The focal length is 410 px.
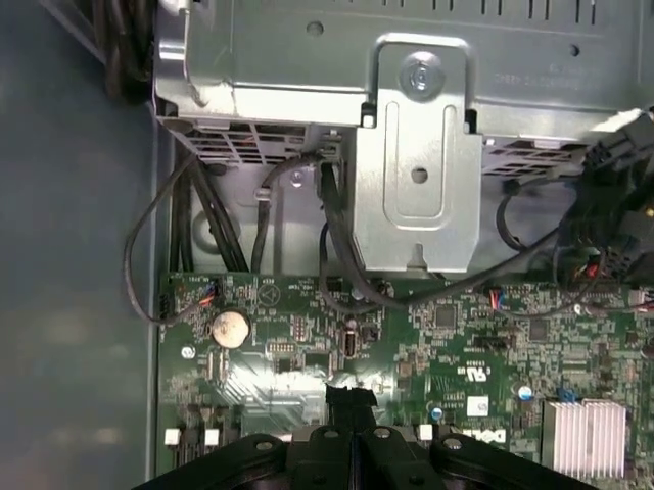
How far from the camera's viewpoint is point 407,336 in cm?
23.6

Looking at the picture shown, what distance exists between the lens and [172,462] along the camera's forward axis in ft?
0.733

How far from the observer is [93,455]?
0.521 ft

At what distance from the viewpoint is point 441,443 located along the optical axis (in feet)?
0.348

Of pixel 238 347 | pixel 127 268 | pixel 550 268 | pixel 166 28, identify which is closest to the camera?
pixel 166 28

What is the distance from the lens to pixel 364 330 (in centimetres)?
23.2

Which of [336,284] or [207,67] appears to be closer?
[207,67]

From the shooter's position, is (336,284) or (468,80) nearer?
(468,80)

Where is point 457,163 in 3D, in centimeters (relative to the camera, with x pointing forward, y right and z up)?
(15.2, 5.0, 3.3)

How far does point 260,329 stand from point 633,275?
8.92 inches

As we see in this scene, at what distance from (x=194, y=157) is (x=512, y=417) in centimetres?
23.7

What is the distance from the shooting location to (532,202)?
10.07 inches

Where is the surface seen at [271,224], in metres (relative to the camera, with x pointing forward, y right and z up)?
(0.244, -0.032, 0.016)

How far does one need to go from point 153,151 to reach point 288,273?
0.100m

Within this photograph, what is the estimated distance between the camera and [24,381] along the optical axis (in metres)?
0.116

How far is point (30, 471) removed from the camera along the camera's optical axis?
0.119 m

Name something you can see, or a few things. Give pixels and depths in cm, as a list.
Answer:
- round silver coin battery (231,326): 22.2 cm

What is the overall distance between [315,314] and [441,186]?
0.368 ft
